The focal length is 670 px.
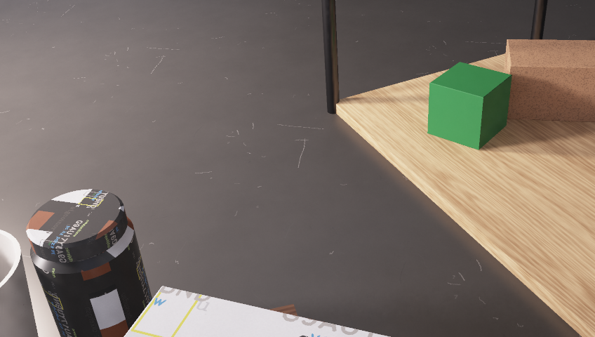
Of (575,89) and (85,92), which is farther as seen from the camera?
(85,92)

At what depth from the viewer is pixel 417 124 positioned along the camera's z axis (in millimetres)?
714

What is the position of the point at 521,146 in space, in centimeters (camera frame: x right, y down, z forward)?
(22.2, -2.2, 66.4)

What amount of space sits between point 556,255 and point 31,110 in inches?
24.92

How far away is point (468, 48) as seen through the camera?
899 millimetres

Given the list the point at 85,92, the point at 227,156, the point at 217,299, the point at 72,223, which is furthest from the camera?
the point at 85,92

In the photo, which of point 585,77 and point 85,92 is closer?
point 585,77

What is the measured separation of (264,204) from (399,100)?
224 millimetres

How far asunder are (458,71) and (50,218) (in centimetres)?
42.7

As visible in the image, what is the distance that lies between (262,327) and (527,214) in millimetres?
393

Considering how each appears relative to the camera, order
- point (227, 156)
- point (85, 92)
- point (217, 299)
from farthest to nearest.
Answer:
point (85, 92)
point (227, 156)
point (217, 299)

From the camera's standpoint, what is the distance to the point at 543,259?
526mm

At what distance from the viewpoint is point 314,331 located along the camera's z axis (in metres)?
0.239

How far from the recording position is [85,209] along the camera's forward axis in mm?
436

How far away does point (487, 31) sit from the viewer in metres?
0.940

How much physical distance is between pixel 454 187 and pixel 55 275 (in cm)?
35.7

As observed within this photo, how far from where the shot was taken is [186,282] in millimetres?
551

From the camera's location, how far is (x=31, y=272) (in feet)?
1.892

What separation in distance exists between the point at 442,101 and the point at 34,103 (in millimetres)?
512

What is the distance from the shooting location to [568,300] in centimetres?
48.8

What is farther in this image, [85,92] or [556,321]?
[85,92]

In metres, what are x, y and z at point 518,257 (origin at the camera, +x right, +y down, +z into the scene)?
(0.174, 0.070, 0.530)

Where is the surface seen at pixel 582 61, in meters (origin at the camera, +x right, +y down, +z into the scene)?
(0.285, -0.107, 0.674)
